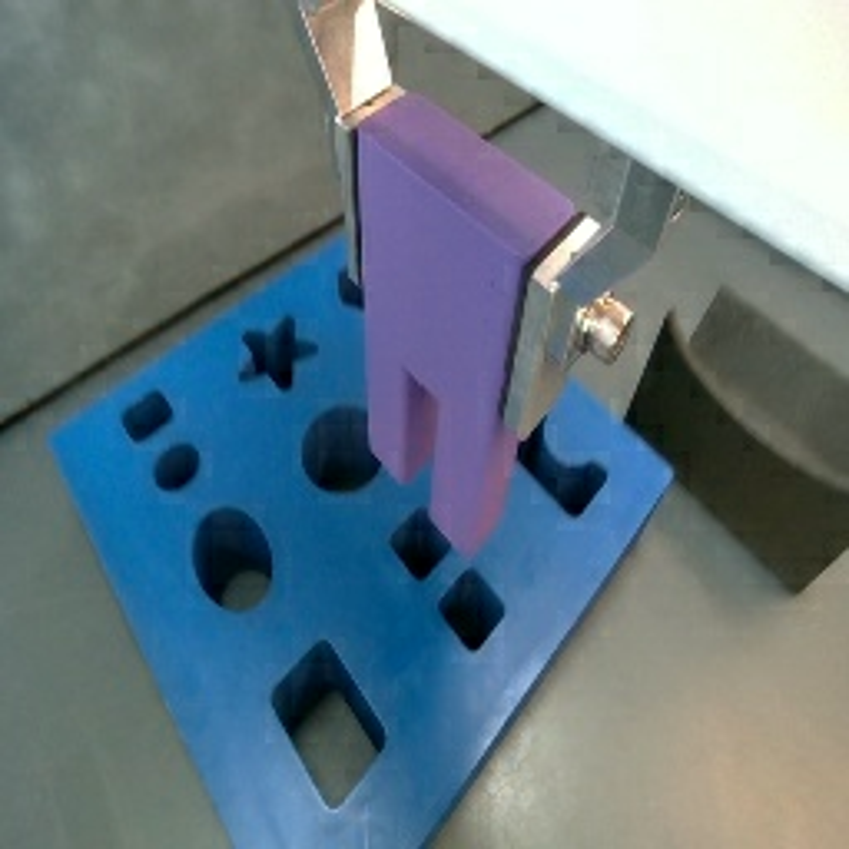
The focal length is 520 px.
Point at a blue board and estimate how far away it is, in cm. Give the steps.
Location: (240, 452)
Endpoints: (96, 405), (524, 695)
Size in pixels = √((524 - 96)² + (695 - 405)²) = 517 px
Real size ≈ 23.9 cm
Depth = focal length · real size / size in pixels = 520 · 23.9 / 517 = 24.0 cm
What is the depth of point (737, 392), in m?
0.352
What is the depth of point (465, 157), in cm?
13.0
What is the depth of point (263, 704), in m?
0.204
